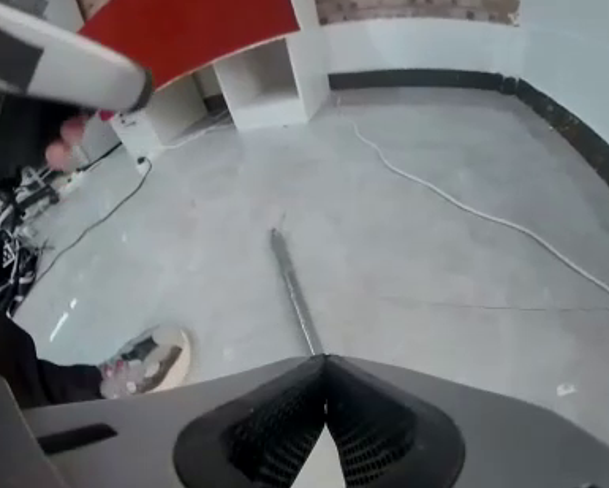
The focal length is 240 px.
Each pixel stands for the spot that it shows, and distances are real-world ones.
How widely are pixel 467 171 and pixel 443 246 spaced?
24.8 cm

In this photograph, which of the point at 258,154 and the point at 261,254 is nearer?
the point at 261,254

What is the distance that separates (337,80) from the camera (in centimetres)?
108.0

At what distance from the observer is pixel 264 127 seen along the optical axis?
35.81 inches

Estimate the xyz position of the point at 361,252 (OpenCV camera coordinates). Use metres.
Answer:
(0.093, 0.014, 0.386)

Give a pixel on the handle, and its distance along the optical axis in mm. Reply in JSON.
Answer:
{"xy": [288, 287], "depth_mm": 374}

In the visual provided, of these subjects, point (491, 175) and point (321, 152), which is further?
point (321, 152)

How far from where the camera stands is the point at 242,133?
91.6cm

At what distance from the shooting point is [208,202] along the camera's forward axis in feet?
2.00

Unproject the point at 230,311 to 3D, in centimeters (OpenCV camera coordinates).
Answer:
(-11.8, 10.5, 36.8)

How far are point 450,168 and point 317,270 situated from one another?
0.40m

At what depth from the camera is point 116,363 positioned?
0.915ft

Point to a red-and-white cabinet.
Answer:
(219,0)

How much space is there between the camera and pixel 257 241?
46.2 cm

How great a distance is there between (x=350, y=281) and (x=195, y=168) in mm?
695

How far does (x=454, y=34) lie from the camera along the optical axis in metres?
0.75

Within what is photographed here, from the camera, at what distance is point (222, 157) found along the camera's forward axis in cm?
79.0

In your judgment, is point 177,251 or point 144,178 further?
point 144,178

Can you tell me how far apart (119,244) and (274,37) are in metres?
0.74
